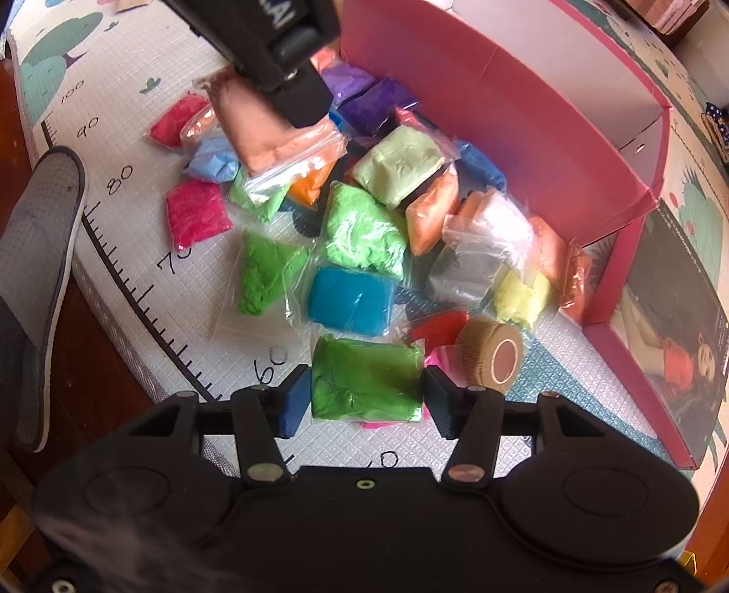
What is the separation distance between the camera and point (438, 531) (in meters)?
0.043

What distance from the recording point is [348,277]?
0.704ft

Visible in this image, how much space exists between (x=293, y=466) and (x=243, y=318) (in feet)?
0.342

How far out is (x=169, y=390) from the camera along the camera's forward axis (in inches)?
7.77

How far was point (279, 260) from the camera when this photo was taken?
0.200 metres

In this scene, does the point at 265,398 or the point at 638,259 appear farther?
the point at 638,259

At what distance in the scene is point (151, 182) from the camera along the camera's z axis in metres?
0.224

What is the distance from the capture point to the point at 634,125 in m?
0.262

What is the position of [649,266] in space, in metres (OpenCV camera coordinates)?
(0.271, -0.027, 0.239)

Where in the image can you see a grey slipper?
(40, 274)

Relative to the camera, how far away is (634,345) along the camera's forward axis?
0.718 feet

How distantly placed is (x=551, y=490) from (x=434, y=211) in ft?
0.581

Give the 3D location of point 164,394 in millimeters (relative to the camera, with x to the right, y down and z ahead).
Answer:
(-138, 69, 196)

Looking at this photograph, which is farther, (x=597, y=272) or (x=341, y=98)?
(x=597, y=272)

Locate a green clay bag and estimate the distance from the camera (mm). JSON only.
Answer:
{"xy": [364, 386], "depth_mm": 135}

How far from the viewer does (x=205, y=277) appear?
0.216 meters

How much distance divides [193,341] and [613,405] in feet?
1.166

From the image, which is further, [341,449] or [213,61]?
[213,61]

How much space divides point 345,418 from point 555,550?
0.108 m
